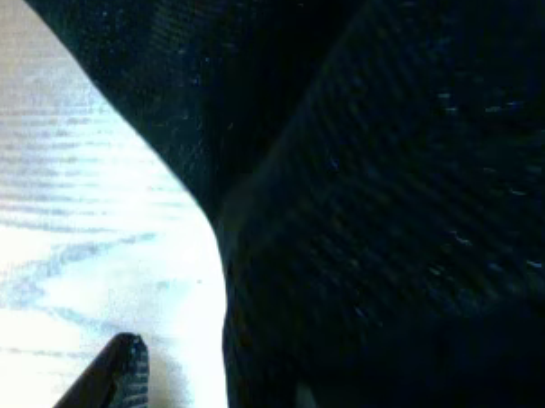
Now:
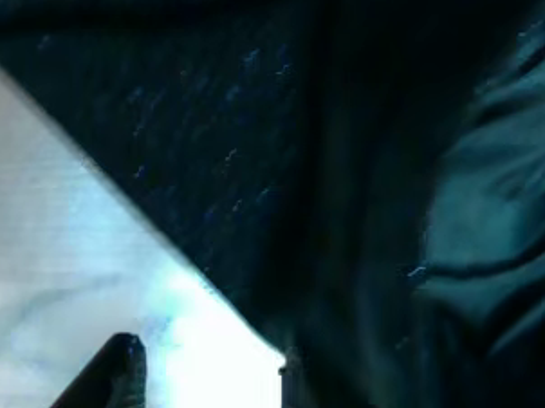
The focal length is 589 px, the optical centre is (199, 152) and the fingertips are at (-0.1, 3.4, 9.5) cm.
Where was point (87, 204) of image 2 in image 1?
[121, 159]
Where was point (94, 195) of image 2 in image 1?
[129, 150]
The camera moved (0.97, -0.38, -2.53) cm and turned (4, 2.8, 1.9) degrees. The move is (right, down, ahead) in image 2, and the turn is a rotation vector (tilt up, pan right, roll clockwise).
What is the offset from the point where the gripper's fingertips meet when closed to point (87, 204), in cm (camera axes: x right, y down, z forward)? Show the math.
Same point in image 1: (121, 159)
Lens distortion: small
Without the rotation = (121, 159) rotated by (-4, -2.8, -1.9) degrees = (92, 204)
Shift in x = 92 - 87 = 5 px, too small to triangulate
Estimated depth ≈ 29.9 cm
Right of the camera = (x - centre x) * depth / focal length = (87 - 199) * 29.9 / 589 = -5.7 cm
Down from the camera = (y - centre y) * depth / focal length = (204 - 152) * 29.9 / 589 = 2.6 cm
From the fingertips = (right, down, depth) - fingertips = (-5.7, 2.6, 29.9) - (-0.1, 3.4, 9.5) = (-5.6, -0.8, 20.4) cm
Would closing now pinch that exact spot? no
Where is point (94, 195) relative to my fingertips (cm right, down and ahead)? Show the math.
Same point in image 1: (129, 150)
Lens distortion: small
Without the rotation = (129, 150) rotated by (-4, -2.8, -1.9) degrees = (100, 194)
Shift in x = 100 - 94 = 6 px, too small to triangulate
Estimated depth ≈ 29.7 cm
Right of the camera = (x - centre x) * depth / focal length = (94 - 199) * 29.7 / 589 = -5.3 cm
Down from the camera = (y - centre y) * depth / focal length = (195 - 152) * 29.7 / 589 = 2.2 cm
From the fingertips = (right, down, depth) - fingertips = (-5.3, 2.2, 29.7) - (-0.1, 3.4, 9.5) = (-5.2, -1.2, 20.2) cm
Would closing now pinch that exact spot? no
